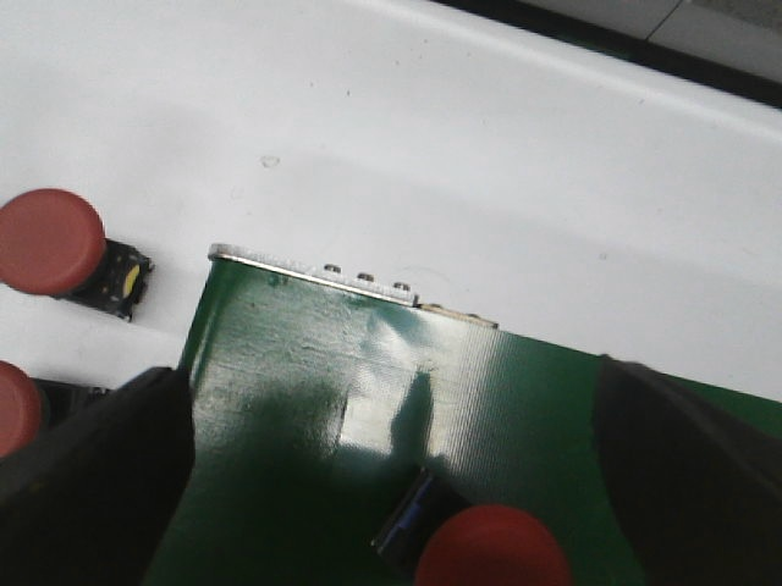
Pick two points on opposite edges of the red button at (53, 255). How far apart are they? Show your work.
Real span ≈ 3.7 cm
Opposite edges: (53, 189), (53, 294)
Span in pixels = 294 - 189 = 105 px
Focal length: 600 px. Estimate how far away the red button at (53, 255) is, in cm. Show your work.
Depth = focal length * real span / span in pixels = 600 * 3.7 / 105 = 21.1 cm
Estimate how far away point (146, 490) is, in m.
0.085
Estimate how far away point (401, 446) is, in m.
0.214
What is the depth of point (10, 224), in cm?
20.8
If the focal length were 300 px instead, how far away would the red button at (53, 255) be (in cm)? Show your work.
Depth = focal length * real span / span in pixels = 300 * 3.7 / 105 = 10.6 cm
